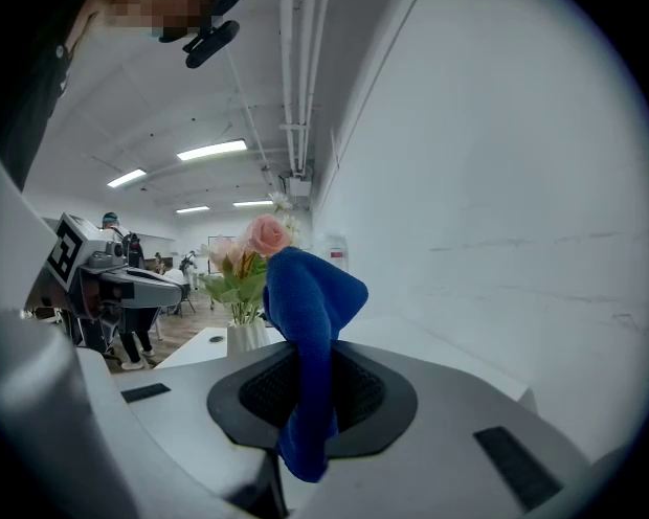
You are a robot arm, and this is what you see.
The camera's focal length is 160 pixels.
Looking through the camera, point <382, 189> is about 0.877 m away.
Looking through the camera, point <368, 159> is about 1.011 m away.
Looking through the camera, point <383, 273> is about 0.917 m away.
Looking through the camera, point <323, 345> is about 0.090 m away.
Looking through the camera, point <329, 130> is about 2.010 m away.
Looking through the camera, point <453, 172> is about 0.386 m away.
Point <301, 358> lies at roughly 0.086 m from the camera.
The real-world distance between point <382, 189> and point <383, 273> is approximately 0.504 m.
